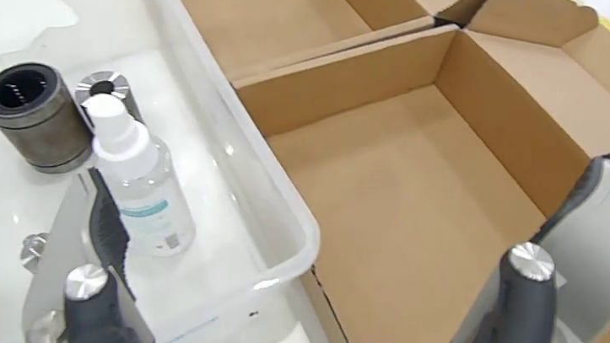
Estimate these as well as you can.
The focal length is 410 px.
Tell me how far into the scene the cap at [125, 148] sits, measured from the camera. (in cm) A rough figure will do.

around 20 centimetres

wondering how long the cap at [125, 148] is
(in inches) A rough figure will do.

around 2 inches

